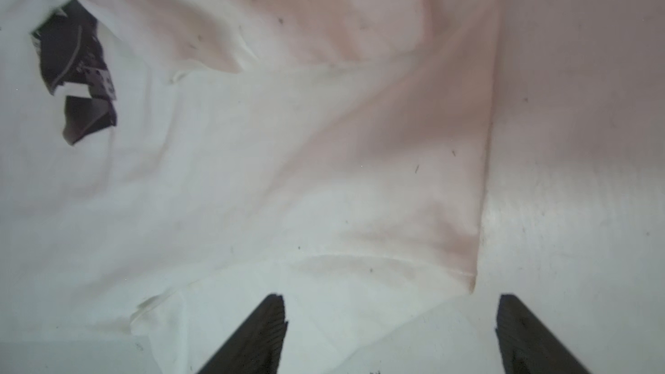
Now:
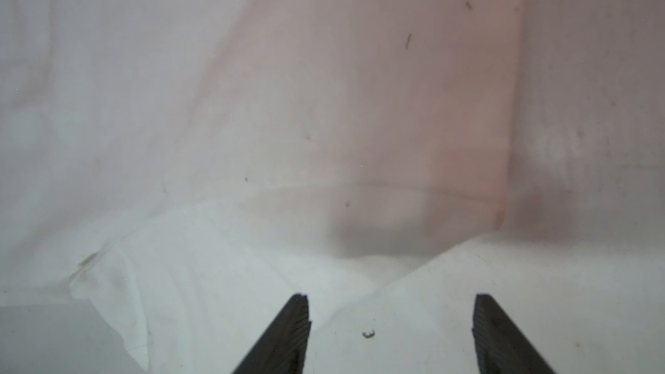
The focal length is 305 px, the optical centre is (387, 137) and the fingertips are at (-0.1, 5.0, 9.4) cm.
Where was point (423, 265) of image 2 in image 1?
[421, 317]
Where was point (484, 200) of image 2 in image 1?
[463, 270]
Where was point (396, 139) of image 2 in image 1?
[406, 227]
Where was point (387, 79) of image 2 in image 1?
[402, 189]
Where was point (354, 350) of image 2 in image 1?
out of view
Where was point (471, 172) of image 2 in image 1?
[455, 251]
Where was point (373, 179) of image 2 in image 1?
[389, 253]
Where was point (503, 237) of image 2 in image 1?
[476, 298]
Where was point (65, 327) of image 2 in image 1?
[105, 363]
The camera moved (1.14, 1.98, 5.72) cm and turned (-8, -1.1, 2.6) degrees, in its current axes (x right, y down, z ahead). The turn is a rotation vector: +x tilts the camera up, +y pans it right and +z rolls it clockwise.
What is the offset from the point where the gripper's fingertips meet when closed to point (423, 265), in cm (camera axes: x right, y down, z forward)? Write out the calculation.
Same point in image 1: (421, 317)
Lens distortion: small
With the camera's turn undone = (421, 317) rotated by (8, 1.1, -2.6) degrees = (431, 262)
Parallax in x = 431 − 423 = 8 px, too small to triangulate
Depth ≈ 12.4 cm
Right of the camera ≈ 1.5 cm
Down from the camera ≈ 4.9 cm
Offset = (right, down, depth) − fingertips = (1.5, 4.9, 12.4) − (-0.1, 5.0, 9.4) = (1.6, -0.1, 3.0) cm
Between the fingers? no
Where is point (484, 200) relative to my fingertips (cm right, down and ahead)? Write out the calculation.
Same point in image 1: (463, 270)
Lens distortion: small, but non-square pixels can throw off triangulation
Depth ≈ 10.8 cm
Right of the camera = (x − centre x) × depth ÷ focal length = (484 − 387) × 10.8 ÷ 305 = 3.4 cm
Down from the camera = (y − centre y) × depth ÷ focal length = (200 − 137) × 10.8 ÷ 305 = 2.2 cm
Offset = (right, down, depth) − fingertips = (3.4, 2.2, 10.8) − (-0.1, 5.0, 9.4) = (3.5, -2.8, 1.4) cm
Between the fingers? no
